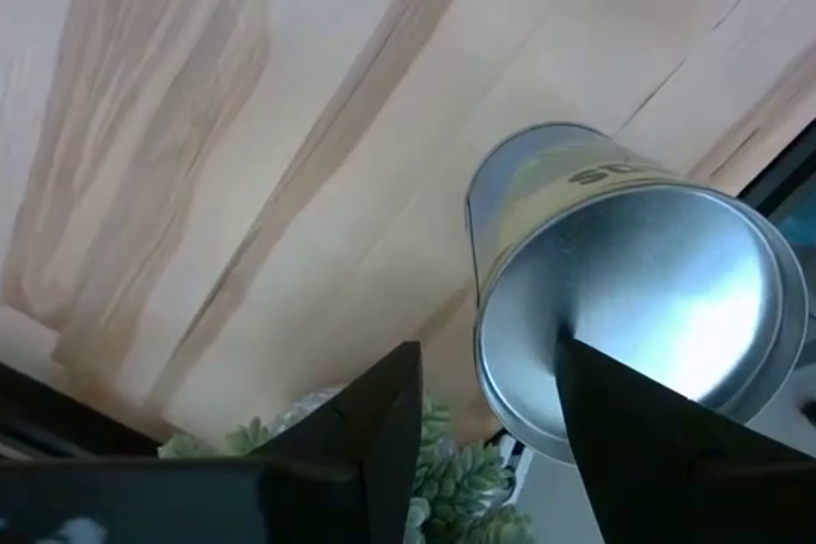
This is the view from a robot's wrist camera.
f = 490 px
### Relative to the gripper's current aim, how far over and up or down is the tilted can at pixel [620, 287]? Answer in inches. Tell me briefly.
Roughly 1.0 inches to the right and 0.7 inches up.

